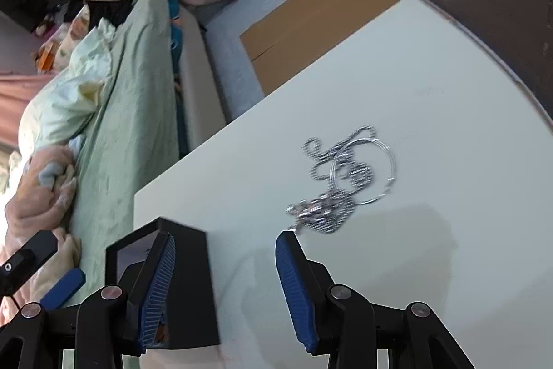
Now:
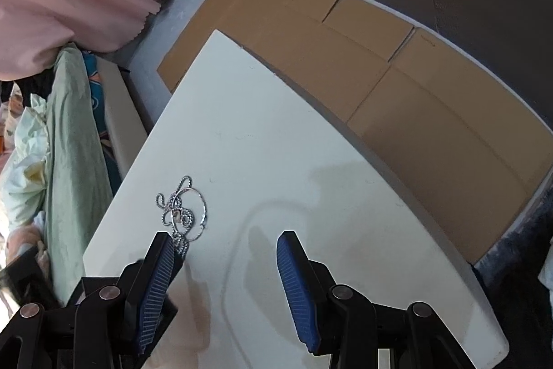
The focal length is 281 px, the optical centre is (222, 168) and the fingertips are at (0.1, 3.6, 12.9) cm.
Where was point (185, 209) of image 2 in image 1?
[359, 164]
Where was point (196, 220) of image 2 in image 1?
[377, 179]
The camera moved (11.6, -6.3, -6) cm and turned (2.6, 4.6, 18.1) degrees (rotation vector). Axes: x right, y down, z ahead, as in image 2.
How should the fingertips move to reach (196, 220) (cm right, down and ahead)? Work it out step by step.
Match in image 1: (377, 179)
Lens distortion: too large to triangulate
Depth ≈ 24.8 cm
Right of the camera = (x − centre x) × depth / focal length = (196 − 222) × 24.8 / 281 = -2.3 cm
Down from the camera = (y − centre y) × depth / focal length = (220 − 168) × 24.8 / 281 = 4.6 cm
Offset = (right, down, depth) − fingertips = (-2.3, 4.6, 24.8) − (0.1, 3.6, 12.9) = (-2.4, 1.0, 11.9) cm
If I closed now, would that point be between the fingertips? no
